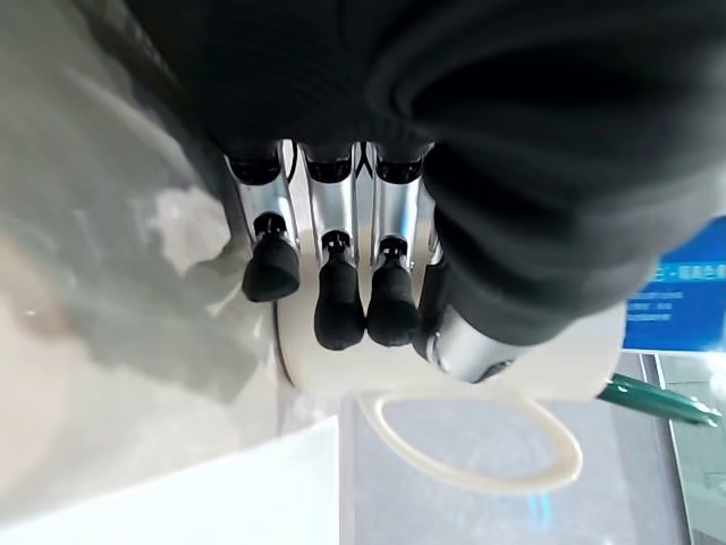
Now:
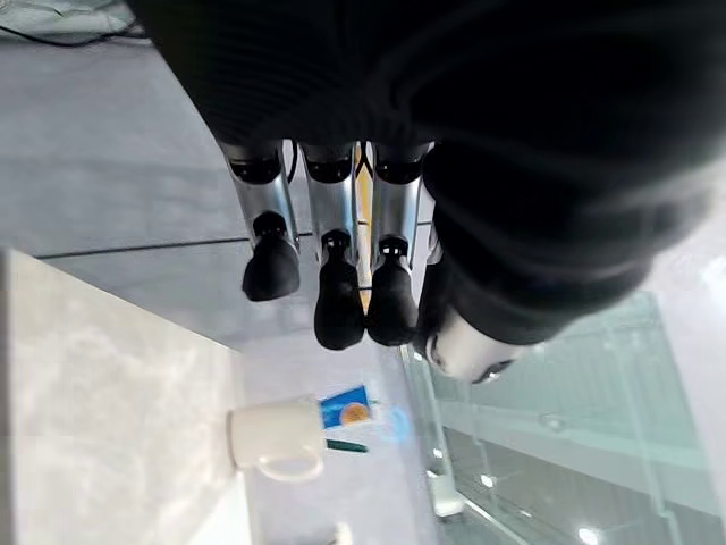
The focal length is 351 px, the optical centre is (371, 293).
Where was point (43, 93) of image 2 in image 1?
out of view
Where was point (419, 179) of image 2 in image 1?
on the gripper
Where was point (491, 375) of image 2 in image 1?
on the gripper
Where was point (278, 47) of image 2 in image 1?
on the gripper
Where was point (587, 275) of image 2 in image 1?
on the gripper
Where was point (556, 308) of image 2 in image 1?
on the gripper
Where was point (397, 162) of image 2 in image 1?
on the gripper
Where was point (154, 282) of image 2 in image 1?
hidden
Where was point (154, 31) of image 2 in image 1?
on the gripper
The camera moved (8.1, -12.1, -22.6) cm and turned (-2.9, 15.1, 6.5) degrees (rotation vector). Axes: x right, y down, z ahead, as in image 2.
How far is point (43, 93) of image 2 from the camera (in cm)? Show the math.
Same point in image 1: out of view, so can't triangulate
Depth by eye ≈ 60.8 cm
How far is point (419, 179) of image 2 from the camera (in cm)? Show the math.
Same point in image 1: it moves with the camera, so can't triangulate
Depth by eye ≈ 13.0 cm
